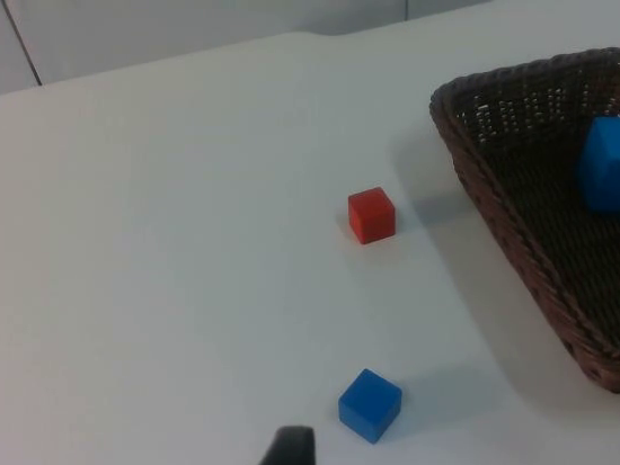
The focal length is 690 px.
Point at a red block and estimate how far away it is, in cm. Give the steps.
Location: (370, 207)
Edges: (364, 192), (379, 239)
Size in the image = sqrt((379 - 364)^2 + (239 - 192)^2) = 49 px
Physical size ≈ 3.8 cm
Depth = focal length * physical size / size in the image = 690 * 3.8 / 49 = 53.5 cm
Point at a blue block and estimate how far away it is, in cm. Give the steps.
Location: (370, 404)
Edges: (352, 428), (387, 381)
Size in the image = sqrt((387 - 352)^2 + (428 - 381)^2) = 59 px
Physical size ≈ 3.7 cm
Depth = focal length * physical size / size in the image = 690 * 3.7 / 59 = 43.3 cm
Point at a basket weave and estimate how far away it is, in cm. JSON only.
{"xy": [605, 276], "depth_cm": 49.4}
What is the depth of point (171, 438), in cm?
44.1
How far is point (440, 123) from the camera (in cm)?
52.3
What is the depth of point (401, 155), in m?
0.607
